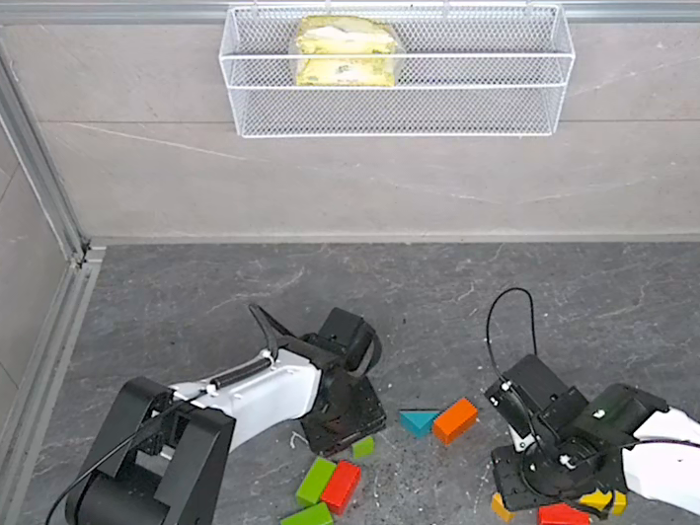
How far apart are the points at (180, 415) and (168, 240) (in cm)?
75.1
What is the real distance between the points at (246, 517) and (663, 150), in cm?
83.1
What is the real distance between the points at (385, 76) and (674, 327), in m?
0.601
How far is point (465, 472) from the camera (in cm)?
96.4
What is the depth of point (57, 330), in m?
1.168
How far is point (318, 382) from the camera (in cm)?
71.7
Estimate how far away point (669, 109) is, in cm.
107.1
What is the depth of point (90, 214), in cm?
123.1
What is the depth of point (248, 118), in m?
0.982
